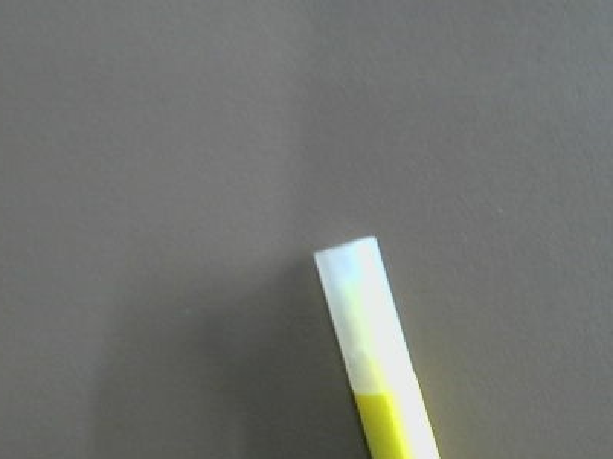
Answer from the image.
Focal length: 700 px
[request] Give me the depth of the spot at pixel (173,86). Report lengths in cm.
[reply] 17.7
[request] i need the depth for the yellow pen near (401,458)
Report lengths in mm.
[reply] 162
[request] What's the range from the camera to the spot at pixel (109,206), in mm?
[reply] 177
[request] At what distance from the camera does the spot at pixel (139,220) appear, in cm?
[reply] 17.7
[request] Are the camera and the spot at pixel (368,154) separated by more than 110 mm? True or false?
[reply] true
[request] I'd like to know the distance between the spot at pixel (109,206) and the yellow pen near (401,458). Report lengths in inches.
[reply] 3.7
